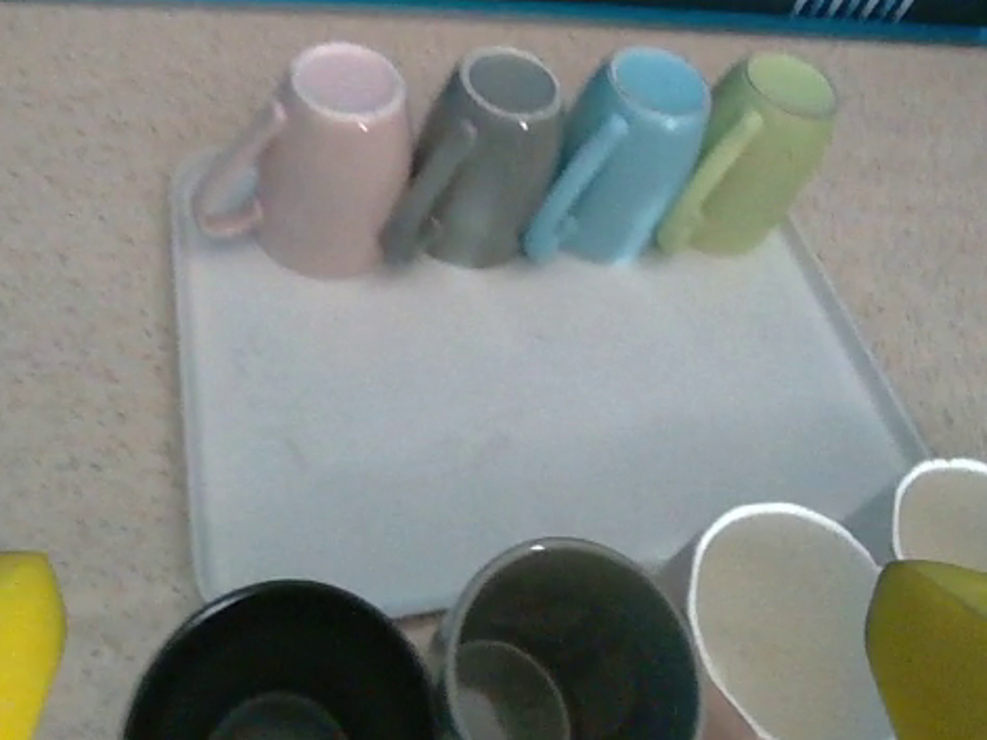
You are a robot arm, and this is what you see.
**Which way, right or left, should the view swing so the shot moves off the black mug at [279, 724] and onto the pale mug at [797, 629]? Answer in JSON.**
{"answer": "right"}

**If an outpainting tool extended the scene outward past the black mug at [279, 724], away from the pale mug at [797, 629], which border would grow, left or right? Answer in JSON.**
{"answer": "left"}

